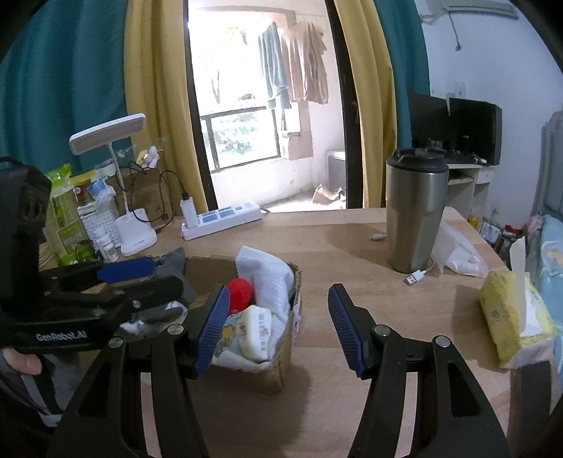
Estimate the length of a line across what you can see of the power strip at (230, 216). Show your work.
Real span ≈ 18.6 cm
Edge pixels: (181, 231), (259, 208)
Span in pixels = √((259 - 181)² + (231 - 208)²) = 81 px
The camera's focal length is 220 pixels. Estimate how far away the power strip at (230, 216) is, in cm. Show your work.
Depth = focal length · real span / span in pixels = 220 · 18.6 / 81 = 50.5 cm
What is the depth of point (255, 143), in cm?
231.8
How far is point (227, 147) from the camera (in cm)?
224.2
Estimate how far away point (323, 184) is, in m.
2.689
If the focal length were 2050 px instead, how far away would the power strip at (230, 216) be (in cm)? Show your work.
Depth = focal length · real span / span in pixels = 2050 · 18.6 / 81 = 470.7 cm
